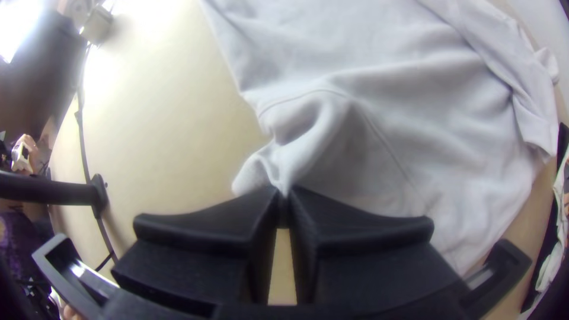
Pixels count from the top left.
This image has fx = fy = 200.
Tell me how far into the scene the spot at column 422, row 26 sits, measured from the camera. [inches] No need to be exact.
6
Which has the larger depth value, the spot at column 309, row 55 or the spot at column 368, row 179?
spot at column 309, row 55
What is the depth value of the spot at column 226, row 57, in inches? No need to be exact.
7
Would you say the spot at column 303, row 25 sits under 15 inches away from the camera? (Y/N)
Y
